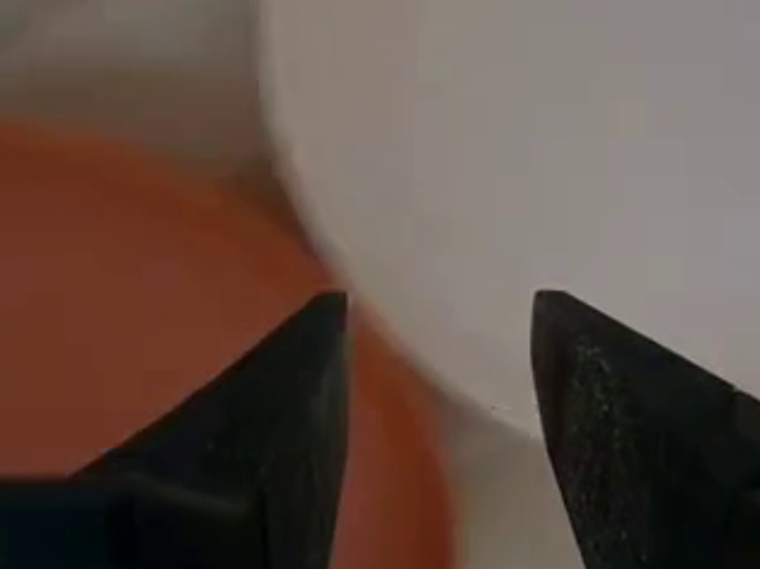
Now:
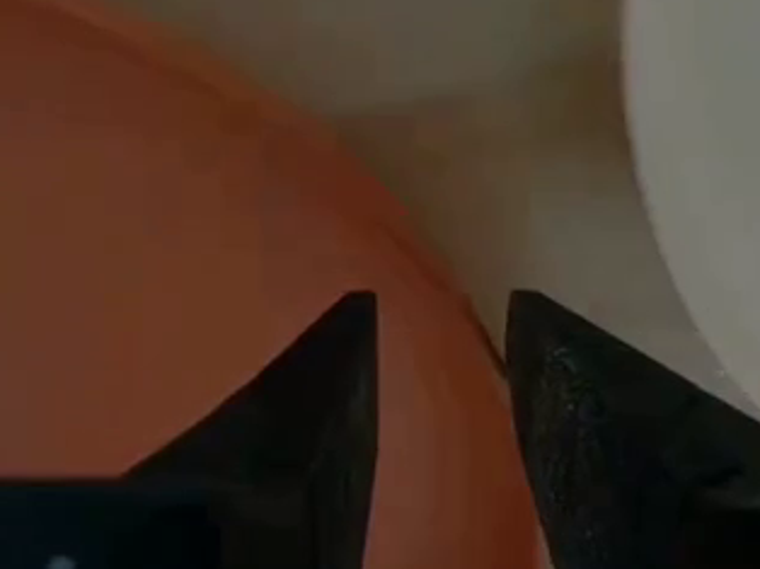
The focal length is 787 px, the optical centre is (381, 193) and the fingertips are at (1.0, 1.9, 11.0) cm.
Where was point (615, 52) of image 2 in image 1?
[275, 171]
